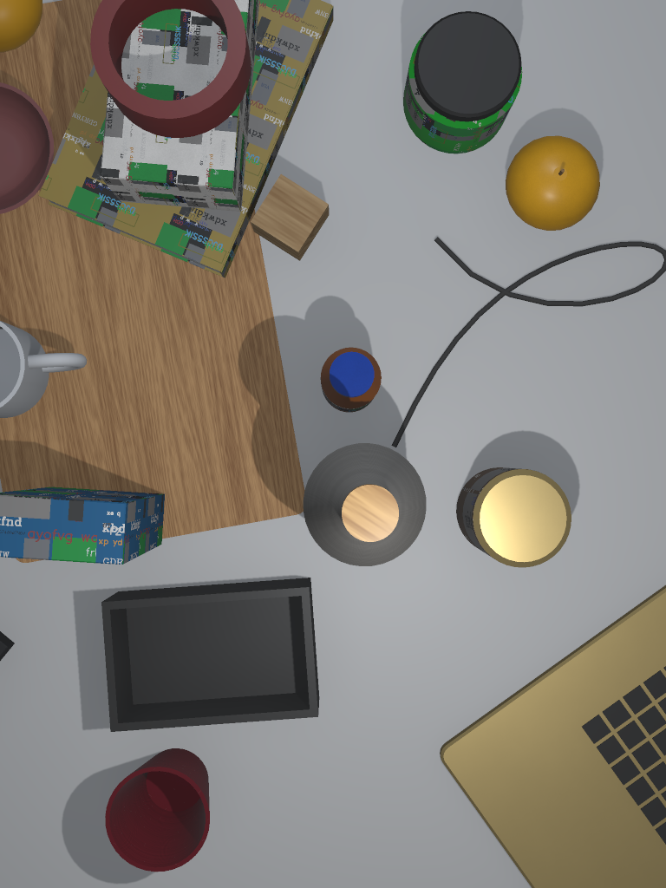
[INFO] farther target (the bin at (211, 655), the bottle at (364, 505)): The bin
[INFO] depth at the cube at (290, 217): 912 mm
[INFO] the surface at (231, 519) distance to camera: 952 mm
[INFO] depth of the surface at (499, 852): 950 mm
[INFO] the cube at (290, 217) distance from the surface at (522, 169): 172 mm
[INFO] depth reading for the surface at (478, 205): 955 mm
[INFO] Euclidean the bottle at (364, 505)–the bin at (211, 655): 341 mm
[INFO] foreground pick, the surface at (189, 103) vs the surface at (474, 323): The surface at (189, 103)
